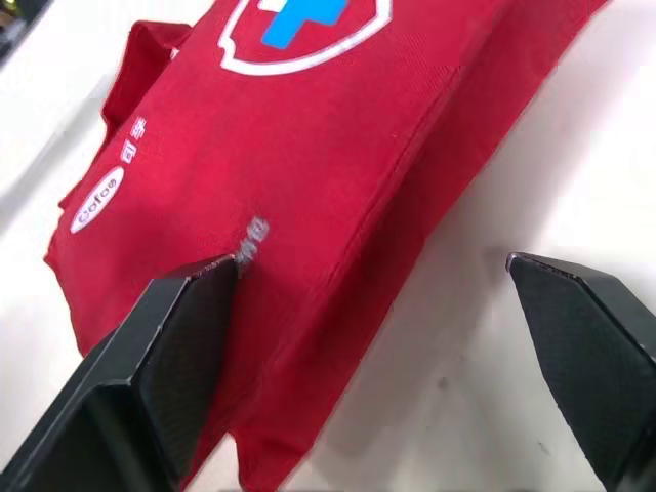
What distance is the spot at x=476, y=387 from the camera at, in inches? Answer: 4.1 inches or so.
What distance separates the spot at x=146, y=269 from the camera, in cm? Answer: It's 11.8 centimetres away.
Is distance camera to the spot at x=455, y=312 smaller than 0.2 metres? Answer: Yes
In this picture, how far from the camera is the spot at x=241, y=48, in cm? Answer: It's roughly 14.2 centimetres from the lens.
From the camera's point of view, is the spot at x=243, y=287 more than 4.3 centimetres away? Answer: Yes
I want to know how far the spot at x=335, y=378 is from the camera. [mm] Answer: About 96 millimetres.
